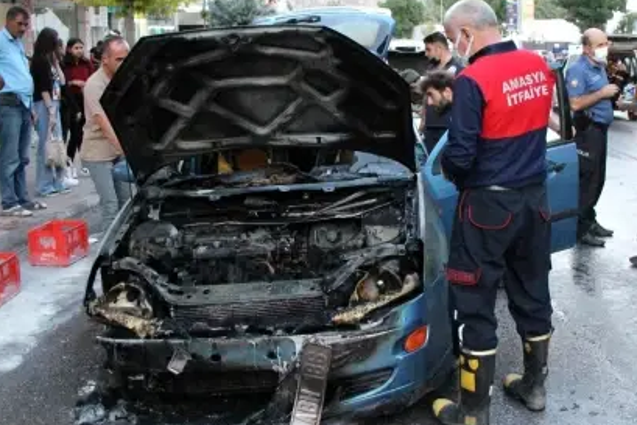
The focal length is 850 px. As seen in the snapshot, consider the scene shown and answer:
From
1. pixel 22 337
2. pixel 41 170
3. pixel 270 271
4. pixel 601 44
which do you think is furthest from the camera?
pixel 41 170

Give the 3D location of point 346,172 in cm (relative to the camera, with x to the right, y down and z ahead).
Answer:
(18, -25, 534)

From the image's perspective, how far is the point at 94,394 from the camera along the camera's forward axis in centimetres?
470

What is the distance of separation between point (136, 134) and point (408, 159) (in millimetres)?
1611

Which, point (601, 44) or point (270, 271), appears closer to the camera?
point (270, 271)

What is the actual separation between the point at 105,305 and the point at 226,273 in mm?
679

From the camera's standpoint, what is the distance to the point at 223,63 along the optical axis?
4731 millimetres

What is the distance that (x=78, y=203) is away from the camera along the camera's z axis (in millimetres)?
10223

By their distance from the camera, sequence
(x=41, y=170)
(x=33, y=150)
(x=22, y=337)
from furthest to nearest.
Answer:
(x=33, y=150)
(x=41, y=170)
(x=22, y=337)

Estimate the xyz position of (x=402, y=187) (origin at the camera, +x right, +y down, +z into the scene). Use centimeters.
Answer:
(48, -14, 487)

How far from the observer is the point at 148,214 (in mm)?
5040

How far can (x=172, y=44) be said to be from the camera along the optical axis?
454cm

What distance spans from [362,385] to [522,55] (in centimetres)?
172

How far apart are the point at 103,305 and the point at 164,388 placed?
1.69 ft

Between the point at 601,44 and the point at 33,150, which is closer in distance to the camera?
the point at 601,44

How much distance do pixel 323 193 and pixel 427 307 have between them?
1.19 metres

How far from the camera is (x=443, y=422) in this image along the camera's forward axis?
4.09 m

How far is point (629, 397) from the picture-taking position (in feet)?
14.2

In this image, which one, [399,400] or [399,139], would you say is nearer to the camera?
[399,400]

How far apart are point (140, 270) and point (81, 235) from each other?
386cm

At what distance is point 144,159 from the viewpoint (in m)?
5.21

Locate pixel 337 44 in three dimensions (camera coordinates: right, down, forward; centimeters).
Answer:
(10, -88, 443)

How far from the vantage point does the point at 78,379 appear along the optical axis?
499 centimetres
